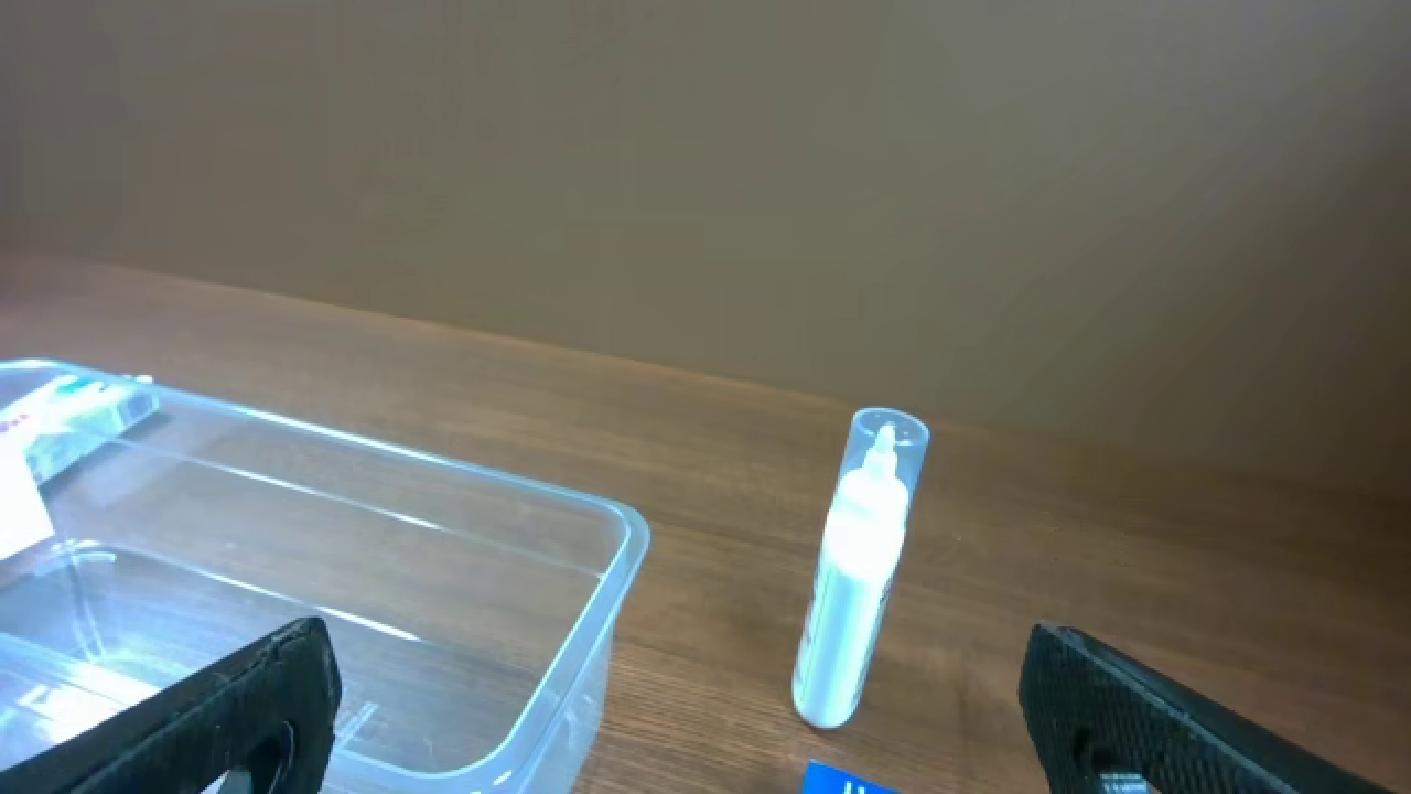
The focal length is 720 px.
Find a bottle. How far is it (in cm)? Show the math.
Position in the image: (885, 455)
Endpoints: (820, 560), (891, 577)
Size in the image = √((891 − 820)² + (577 − 560)²) = 73 px
Real size ≈ 2.7 cm
Depth = focal length × real size ÷ size in the image = 720 × 2.7 ÷ 73 = 26.6 cm
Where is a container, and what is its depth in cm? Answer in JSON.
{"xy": [243, 519], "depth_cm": 39.0}
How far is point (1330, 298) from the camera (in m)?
0.496
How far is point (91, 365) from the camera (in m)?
0.528
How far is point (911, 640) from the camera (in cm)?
36.4
